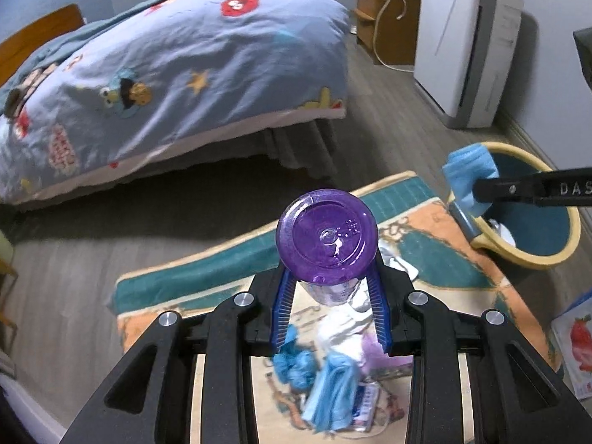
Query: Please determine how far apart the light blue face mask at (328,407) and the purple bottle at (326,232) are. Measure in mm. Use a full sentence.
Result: The purple bottle at (326,232) lies at a distance from the light blue face mask at (328,407) of about 197 mm.
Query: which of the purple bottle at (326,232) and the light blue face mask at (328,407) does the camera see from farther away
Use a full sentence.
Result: Of the purple bottle at (326,232) and the light blue face mask at (328,407), the one with the larger depth is the light blue face mask.
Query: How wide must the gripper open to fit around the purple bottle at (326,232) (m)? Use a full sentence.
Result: The real width of the purple bottle at (326,232) is roughly 0.036 m.
